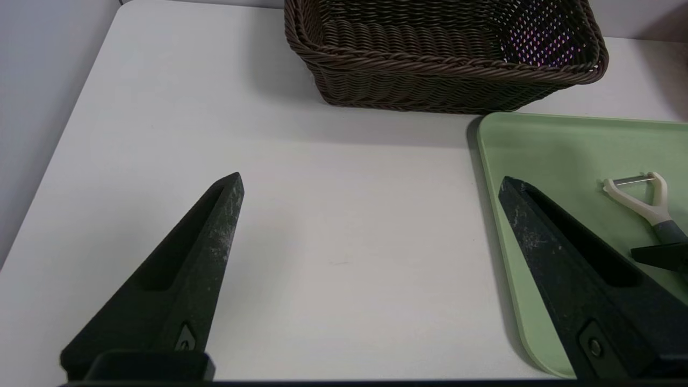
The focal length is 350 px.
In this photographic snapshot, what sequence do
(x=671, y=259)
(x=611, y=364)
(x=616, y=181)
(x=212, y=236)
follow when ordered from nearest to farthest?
(x=611, y=364), (x=212, y=236), (x=671, y=259), (x=616, y=181)

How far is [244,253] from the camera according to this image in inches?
11.90

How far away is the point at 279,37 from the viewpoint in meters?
0.429

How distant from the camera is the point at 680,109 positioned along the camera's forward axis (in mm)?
436

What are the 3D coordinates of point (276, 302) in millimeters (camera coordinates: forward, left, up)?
(286, 56, -88)

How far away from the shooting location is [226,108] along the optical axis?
37.2 cm

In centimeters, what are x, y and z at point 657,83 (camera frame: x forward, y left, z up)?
(45.7, -41.8, 15.0)

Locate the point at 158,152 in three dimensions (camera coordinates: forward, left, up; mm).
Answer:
(340, 183, 43)

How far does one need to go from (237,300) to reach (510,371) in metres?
0.230

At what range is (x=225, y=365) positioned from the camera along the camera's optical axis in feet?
0.859

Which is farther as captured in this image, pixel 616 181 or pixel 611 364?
pixel 616 181

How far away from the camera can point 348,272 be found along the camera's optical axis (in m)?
0.303

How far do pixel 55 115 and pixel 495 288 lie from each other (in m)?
0.457

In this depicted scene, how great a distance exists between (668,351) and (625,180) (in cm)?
39.5

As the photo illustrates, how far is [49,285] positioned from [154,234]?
0.277 ft

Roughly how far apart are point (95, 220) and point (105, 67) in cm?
18.9

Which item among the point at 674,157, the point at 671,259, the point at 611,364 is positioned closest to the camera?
the point at 611,364

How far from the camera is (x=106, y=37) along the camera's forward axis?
403 millimetres

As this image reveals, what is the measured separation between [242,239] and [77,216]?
5.81 inches

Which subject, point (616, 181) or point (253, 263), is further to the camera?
point (616, 181)

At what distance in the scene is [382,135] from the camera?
37.4cm

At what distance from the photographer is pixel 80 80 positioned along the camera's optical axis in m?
0.377

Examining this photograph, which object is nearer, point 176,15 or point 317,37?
point 317,37
